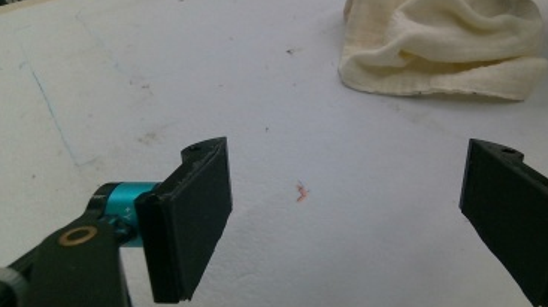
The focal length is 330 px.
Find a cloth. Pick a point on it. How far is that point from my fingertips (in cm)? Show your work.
Where the fingertips would meet: pixel (343, 162), depth: about 11.4 cm
Cloth: pixel (445, 33), depth: about 23.8 cm
Ahead = object depth - fingertip depth = 23.8 - 11.4 = 12.4 cm
Right of the fingertips: about 8.7 cm
Down from the fingertips: about -8.7 cm
Total distance = sqrt(ahead^2 + right^2 + down^2) = sqrt(12.4^2 + 8.7^2 + (-8.7)^2) = 17.5 cm
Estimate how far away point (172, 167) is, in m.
0.192
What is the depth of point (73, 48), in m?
0.278
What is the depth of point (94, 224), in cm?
6.7
